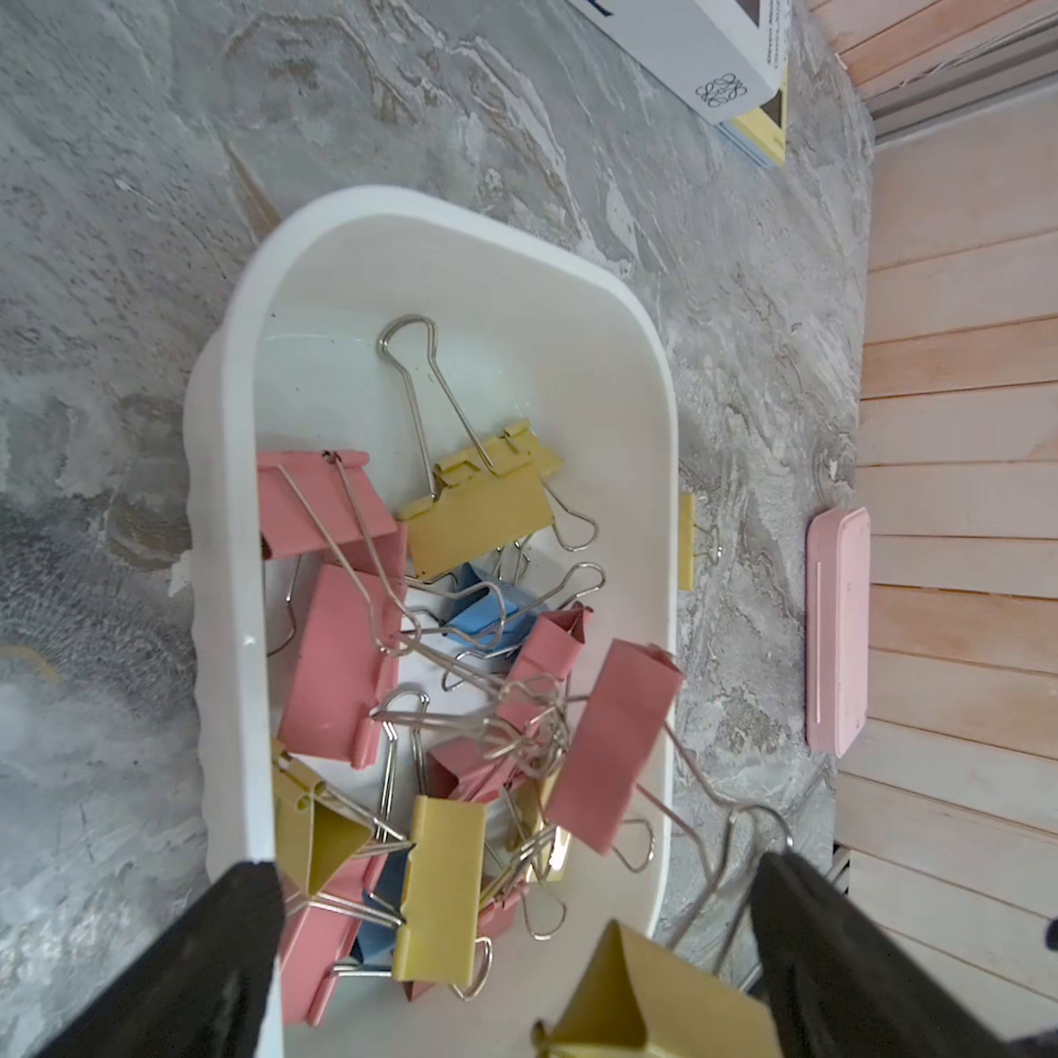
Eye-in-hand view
To set a cup at the far left of the pair in the image, next to which object should it go, the pink clip at pixel (x=635, y=692) or the small yellow clip at pixel (x=447, y=857)?
the small yellow clip
With pixel x growing to the right, is the x of the pink clip at pixel (x=635, y=692) minus the x of the small yellow clip at pixel (x=447, y=857) negative or positive?
positive
